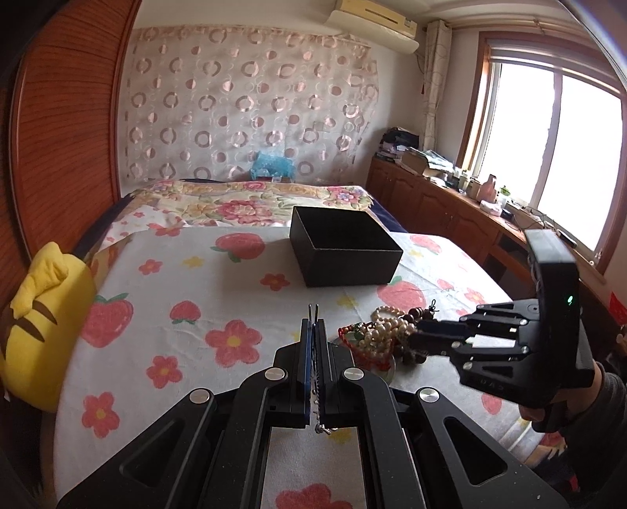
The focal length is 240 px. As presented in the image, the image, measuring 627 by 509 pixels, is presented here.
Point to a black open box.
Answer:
(345,247)

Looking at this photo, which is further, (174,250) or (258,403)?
(174,250)

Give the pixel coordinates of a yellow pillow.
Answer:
[43, 329]

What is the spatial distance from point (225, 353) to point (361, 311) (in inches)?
6.47

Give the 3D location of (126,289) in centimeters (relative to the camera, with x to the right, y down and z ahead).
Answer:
(-23.2, 3.0, 23.4)

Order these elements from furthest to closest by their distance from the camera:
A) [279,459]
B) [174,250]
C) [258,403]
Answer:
[174,250] > [279,459] > [258,403]

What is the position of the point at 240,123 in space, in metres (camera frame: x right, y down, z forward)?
(-0.618, -1.204, 1.717)

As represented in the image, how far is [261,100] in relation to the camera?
1.648m

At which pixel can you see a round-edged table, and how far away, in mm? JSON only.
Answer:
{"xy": [196, 298], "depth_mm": 252}

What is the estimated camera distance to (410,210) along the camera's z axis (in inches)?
71.71

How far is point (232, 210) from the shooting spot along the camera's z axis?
1110 mm

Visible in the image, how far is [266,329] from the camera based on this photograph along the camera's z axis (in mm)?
239

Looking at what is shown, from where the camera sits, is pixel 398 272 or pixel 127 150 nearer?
pixel 398 272

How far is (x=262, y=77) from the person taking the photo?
59.64 inches

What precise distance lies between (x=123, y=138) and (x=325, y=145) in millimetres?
1868

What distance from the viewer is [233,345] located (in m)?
0.214

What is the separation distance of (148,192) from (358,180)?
1.941 metres

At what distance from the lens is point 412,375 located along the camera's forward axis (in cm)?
21.5

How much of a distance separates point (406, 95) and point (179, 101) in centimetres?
212.9

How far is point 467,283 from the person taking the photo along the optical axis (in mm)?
386

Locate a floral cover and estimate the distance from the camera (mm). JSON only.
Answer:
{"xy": [243, 200], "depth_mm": 1229}
